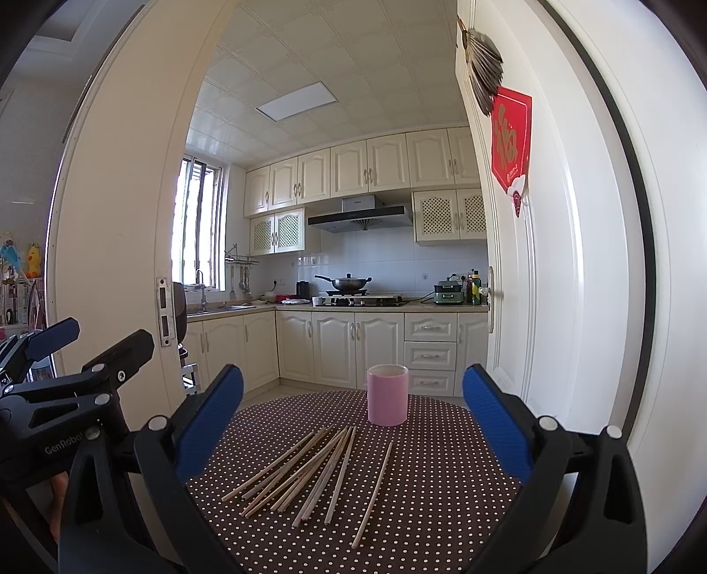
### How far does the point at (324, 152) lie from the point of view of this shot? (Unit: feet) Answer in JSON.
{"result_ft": 8}

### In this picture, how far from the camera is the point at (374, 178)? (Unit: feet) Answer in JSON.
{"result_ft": 7}

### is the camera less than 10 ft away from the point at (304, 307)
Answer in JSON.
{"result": true}

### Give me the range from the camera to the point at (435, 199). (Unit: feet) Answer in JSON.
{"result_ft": 7}

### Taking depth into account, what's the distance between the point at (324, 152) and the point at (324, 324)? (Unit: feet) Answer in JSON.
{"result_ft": 5}

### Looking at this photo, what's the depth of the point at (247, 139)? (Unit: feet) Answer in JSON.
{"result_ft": 7}

